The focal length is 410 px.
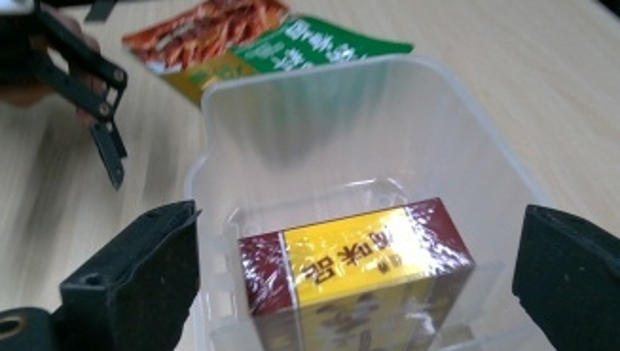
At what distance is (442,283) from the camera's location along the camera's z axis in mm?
106

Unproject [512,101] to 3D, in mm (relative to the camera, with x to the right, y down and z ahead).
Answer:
(165, -60, 335)

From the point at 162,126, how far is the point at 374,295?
272 mm

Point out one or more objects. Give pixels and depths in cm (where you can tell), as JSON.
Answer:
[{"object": "clear plastic tub", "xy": [332, 118]}, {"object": "yellow-and-maroon wrapped box", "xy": [353, 283], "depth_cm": 10.0}]

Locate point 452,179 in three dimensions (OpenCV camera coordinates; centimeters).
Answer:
(7.6, 0.2, 22.0)

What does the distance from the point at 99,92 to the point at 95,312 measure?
227 millimetres

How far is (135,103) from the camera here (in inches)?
13.72

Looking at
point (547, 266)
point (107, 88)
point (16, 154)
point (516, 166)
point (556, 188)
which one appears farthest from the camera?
point (16, 154)

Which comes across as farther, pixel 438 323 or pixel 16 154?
pixel 16 154

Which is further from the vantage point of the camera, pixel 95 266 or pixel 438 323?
pixel 438 323

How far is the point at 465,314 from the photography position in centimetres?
20.0

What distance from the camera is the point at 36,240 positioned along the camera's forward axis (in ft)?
0.862

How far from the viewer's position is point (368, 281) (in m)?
0.100

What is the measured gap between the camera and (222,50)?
0.374m

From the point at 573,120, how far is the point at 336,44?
20.4 centimetres

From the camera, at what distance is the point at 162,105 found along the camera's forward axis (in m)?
0.346

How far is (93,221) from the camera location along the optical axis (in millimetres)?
271

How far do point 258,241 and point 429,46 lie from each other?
1.104 ft
